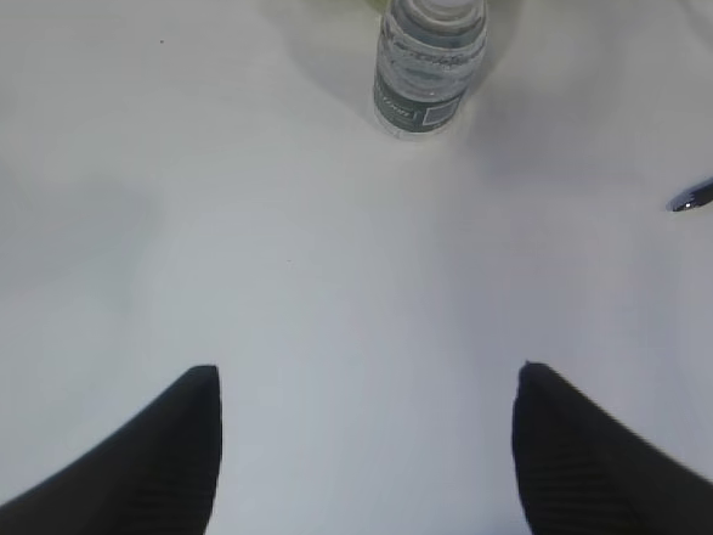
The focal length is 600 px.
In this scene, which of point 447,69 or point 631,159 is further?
point 631,159

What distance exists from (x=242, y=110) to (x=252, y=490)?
26.3 cm

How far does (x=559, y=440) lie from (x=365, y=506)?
331 mm

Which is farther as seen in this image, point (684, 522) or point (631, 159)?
point (631, 159)

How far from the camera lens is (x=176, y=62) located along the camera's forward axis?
0.43 m

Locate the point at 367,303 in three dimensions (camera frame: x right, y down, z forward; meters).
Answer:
(0.008, 0.025, 0.415)

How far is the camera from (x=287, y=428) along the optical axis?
1.330 ft

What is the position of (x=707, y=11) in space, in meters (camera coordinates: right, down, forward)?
(0.258, -0.188, 0.438)

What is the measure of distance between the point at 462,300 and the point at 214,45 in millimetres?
258

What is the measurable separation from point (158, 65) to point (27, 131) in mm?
104

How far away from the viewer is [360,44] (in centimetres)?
43.6

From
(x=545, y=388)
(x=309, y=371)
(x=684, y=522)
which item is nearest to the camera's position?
(x=684, y=522)

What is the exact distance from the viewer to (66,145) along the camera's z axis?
16.84 inches

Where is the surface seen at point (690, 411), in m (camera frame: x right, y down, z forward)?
(0.223, 0.096, 0.406)

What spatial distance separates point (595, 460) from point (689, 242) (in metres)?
0.39

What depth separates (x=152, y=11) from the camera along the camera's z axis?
43.9 cm

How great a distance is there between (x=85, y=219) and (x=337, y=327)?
0.19 metres

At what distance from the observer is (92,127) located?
1.409ft

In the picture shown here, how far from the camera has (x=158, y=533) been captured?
0.292 ft

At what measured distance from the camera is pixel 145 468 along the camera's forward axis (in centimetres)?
8.4

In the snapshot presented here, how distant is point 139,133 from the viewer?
429mm

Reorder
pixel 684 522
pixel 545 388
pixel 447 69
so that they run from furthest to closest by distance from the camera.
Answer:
pixel 447 69, pixel 545 388, pixel 684 522

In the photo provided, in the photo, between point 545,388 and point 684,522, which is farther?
point 545,388
